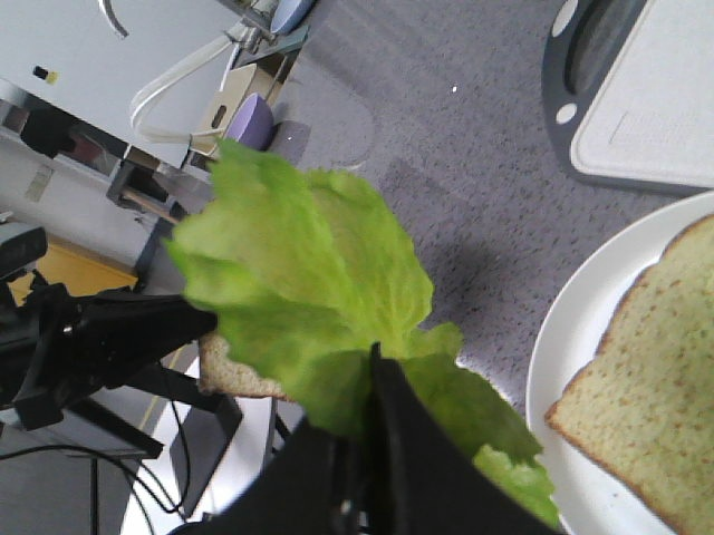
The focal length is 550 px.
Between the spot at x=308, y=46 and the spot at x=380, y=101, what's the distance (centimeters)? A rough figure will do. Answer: I get 48cm.
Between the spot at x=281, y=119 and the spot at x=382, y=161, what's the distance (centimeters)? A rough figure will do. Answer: I get 46cm.
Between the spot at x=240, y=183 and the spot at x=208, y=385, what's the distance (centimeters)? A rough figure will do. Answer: I get 30cm.
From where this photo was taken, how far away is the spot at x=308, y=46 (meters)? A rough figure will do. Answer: Around 1.09m.
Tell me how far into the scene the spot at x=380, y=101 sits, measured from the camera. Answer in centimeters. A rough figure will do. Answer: 68cm.
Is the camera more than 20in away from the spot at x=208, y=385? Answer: No
